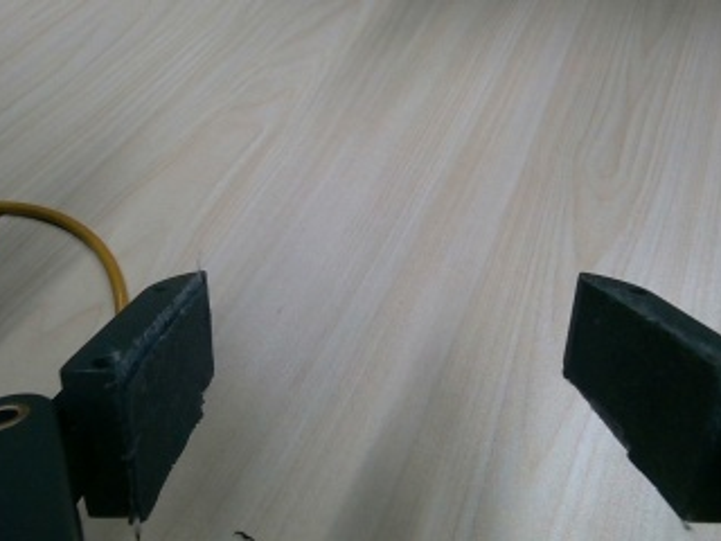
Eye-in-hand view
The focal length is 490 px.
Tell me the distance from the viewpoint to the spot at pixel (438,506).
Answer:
Depth: 0.153 meters.
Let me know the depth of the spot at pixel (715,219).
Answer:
The camera is 0.211 meters from the spot at pixel (715,219).
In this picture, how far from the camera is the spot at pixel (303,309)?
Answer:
The depth is 0.190 meters.
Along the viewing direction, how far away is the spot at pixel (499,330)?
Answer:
Maybe 0.184 meters.
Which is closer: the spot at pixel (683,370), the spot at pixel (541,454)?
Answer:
That would be the spot at pixel (683,370).
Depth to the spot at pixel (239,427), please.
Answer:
The spot at pixel (239,427) sits about 0.166 meters away.
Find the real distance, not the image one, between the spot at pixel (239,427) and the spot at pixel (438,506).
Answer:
About 0.070 meters.
